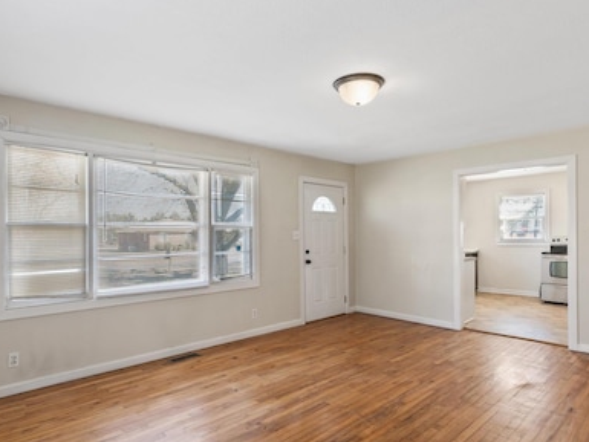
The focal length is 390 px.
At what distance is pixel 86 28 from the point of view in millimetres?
2265

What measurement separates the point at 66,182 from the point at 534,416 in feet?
14.2

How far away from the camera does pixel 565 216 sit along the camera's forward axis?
774 cm

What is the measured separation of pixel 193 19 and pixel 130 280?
280 centimetres

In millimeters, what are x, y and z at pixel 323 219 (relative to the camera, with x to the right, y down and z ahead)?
(452, -15, 6189)

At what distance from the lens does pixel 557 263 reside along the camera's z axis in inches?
286

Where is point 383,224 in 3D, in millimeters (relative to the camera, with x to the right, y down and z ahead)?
(1421, 59, 6331)

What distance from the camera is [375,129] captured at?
4.45m

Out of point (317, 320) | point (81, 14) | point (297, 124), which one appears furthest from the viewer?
point (317, 320)

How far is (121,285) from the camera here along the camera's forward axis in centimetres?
398

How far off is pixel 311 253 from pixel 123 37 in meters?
4.13

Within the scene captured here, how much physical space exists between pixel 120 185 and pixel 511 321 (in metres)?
5.65

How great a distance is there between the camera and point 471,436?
8.47 ft

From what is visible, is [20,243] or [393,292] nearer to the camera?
[20,243]

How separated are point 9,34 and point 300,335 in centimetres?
424

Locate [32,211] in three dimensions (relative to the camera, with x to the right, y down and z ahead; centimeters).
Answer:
(-231, -8, 343)

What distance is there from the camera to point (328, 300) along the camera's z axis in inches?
244

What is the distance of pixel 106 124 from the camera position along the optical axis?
389 cm

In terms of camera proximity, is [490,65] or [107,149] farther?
[107,149]

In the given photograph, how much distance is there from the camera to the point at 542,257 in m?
7.52

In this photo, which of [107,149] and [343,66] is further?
[107,149]

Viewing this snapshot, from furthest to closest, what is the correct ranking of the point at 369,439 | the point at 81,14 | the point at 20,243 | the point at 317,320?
the point at 317,320 → the point at 20,243 → the point at 369,439 → the point at 81,14

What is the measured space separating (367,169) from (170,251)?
11.9ft
